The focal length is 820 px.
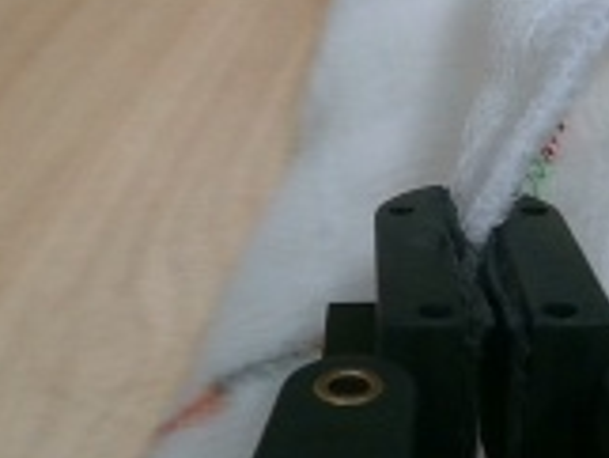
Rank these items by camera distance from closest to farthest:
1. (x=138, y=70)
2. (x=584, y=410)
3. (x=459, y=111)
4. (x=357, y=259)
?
(x=584, y=410)
(x=357, y=259)
(x=459, y=111)
(x=138, y=70)

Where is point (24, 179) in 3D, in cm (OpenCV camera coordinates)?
(-5.2, -0.9, 16.2)

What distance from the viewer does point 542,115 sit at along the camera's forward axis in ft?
0.43

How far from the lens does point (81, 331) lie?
145mm

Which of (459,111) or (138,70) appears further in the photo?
(138,70)

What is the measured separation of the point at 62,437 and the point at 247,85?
76 millimetres

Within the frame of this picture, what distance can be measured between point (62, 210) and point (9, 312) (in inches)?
0.83

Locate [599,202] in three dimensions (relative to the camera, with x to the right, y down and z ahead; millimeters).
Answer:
(46, -4, 124)

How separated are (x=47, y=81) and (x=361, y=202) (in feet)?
0.24

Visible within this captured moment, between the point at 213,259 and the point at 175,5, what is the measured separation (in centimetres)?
6.2

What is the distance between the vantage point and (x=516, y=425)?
8.2 centimetres

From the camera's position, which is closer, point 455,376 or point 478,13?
point 455,376

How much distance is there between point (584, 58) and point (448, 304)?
74 millimetres

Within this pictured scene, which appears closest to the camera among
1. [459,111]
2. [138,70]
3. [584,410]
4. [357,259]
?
[584,410]

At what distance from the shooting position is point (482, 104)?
14.2 centimetres

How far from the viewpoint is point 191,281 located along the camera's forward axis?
0.483ft

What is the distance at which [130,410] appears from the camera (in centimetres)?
13.6

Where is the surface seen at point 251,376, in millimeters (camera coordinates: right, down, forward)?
(-7, 21, 117)

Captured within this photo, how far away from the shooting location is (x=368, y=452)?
67 mm

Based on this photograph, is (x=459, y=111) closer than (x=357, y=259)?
No

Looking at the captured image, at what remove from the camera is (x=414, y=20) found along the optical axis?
0.542 feet

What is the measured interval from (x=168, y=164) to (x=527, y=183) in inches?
2.70

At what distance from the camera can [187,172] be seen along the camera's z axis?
0.522ft
